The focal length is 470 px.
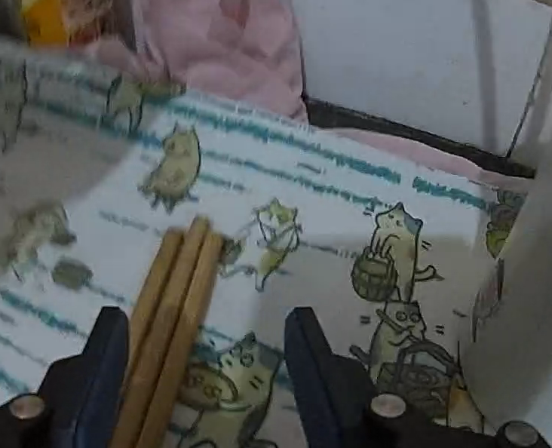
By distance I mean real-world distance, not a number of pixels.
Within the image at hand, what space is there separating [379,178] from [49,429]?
176mm

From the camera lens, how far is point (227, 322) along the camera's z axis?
0.539 feet

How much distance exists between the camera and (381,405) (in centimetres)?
7.8

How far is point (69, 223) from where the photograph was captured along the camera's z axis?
18.9 cm

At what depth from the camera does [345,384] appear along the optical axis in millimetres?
86

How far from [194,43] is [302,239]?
0.12 meters

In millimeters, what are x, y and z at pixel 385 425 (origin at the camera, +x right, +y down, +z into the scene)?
(20, 35, 74)

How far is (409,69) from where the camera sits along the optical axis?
0.23 m

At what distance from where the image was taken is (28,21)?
22.8 centimetres

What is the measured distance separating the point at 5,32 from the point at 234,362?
0.25m

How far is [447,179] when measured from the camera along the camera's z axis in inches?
8.35

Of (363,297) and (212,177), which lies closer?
(363,297)

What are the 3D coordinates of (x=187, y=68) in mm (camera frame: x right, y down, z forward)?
(-45, -81, 230)

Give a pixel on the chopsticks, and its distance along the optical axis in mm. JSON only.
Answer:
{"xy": [169, 340], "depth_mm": 155}

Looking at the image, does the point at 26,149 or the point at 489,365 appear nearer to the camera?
the point at 489,365

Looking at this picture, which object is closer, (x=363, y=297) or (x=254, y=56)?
(x=363, y=297)

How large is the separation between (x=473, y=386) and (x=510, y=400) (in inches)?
0.74

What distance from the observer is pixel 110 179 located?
20.6cm
